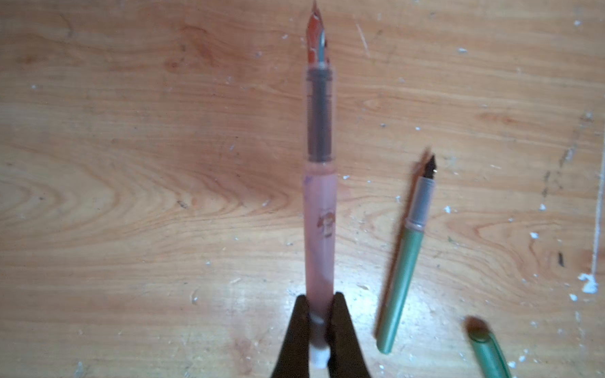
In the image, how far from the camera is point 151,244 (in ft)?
0.490

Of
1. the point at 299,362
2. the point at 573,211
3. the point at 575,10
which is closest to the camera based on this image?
the point at 299,362

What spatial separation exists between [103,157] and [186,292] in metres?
0.091

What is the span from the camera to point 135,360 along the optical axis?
16.3 centimetres

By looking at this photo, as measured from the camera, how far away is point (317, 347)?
89 millimetres

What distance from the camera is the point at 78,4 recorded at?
4.98 inches

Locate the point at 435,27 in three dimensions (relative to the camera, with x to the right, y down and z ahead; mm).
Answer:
(79, -89, 126)

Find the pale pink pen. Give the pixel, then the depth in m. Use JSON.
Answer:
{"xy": [320, 227], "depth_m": 0.078}

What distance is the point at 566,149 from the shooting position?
13.7 cm

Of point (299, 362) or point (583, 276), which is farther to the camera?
point (583, 276)

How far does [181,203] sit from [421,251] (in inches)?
6.10

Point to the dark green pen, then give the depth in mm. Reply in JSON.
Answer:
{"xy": [403, 272], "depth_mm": 141}

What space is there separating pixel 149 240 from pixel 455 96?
205 mm

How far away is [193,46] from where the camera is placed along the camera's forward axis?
12.9 centimetres

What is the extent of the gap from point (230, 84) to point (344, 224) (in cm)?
10.4

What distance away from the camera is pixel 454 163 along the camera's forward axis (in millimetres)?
139

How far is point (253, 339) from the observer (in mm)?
160

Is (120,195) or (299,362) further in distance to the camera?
(120,195)

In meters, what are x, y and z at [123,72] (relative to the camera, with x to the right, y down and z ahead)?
(-0.101, -0.062, 0.132)
